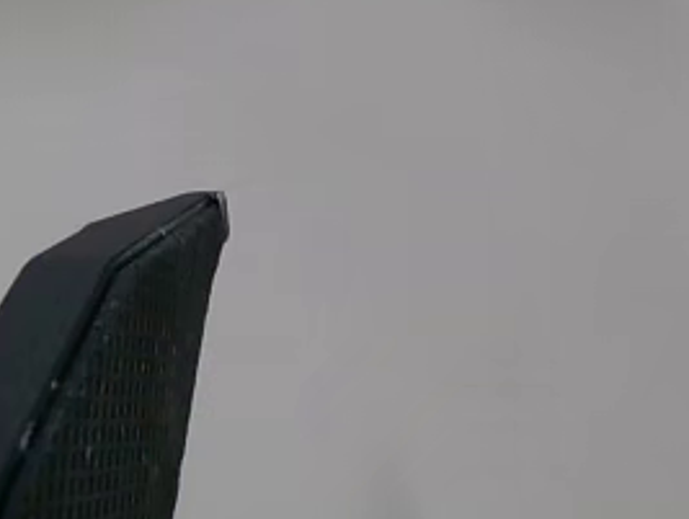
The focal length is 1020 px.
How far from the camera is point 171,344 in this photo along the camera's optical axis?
8.9 cm

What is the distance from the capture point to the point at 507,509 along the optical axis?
0.192 m

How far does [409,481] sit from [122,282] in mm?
126

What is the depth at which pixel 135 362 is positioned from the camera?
0.080 metres

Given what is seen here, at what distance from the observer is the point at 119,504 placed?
0.077 m

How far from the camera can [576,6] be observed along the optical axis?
26.5 centimetres

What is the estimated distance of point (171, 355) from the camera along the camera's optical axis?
0.293ft

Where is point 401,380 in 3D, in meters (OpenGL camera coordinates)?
(0.012, -0.024, -0.207)

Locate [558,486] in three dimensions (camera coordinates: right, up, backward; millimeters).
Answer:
(40, -42, -193)

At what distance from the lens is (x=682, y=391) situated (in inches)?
7.83

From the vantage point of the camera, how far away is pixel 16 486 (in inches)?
2.52

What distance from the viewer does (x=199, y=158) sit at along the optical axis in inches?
9.58

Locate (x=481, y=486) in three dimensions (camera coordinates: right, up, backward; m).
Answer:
(0.026, -0.042, -0.194)
